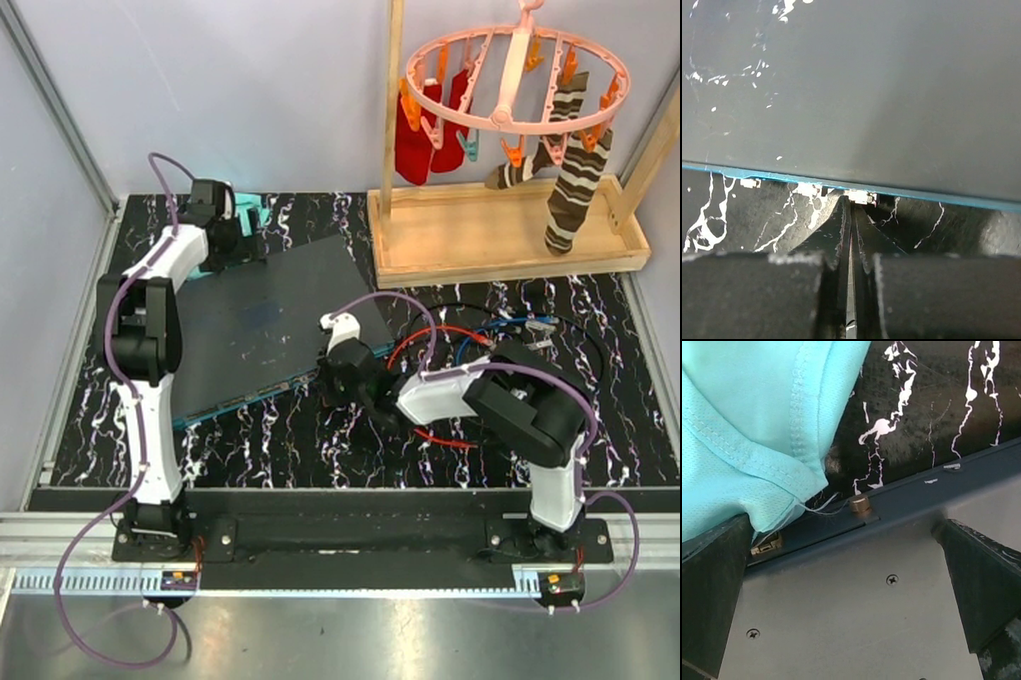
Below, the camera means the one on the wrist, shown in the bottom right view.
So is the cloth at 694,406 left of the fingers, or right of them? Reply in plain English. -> Hmm, left.
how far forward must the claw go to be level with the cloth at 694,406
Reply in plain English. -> 0.032 meters from the fingertips.
